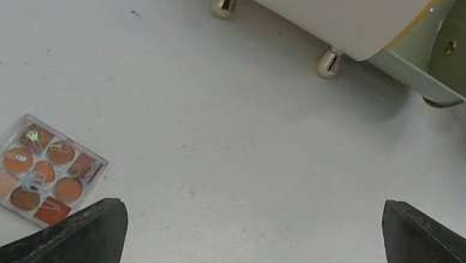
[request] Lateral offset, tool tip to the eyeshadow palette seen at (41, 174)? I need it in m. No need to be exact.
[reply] left 0.16 metres
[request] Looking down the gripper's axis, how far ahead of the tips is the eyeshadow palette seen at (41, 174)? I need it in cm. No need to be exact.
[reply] 13 centimetres
